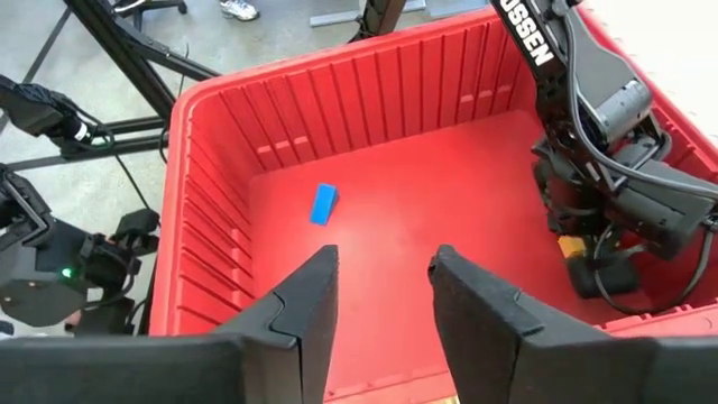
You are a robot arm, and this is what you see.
Question: Depth to the spot at pixel [200, 158], please. Write numbers in words.
Answer: forty-six centimetres

Question: Depth of the spot at pixel [339, 202] from the viewer? Write numbers in words.
Answer: fifty-eight centimetres

Question: Quick check: how far is the spot at pixel [293, 365] from the spot at pixel [200, 158]? Write numbers in words.
Answer: forty-five centimetres

Question: Does the spot at pixel [564, 60] sit beyond the 60 centimetres mark from the camera?
Answer: no

Question: dist the spot at pixel [313, 28] to the spot at pixel [339, 202]? Write numbers in words.
Answer: two hundred five centimetres

Question: Estimate depth: the spot at pixel [313, 28]. Write numbers in words.
Answer: two hundred thirty-one centimetres

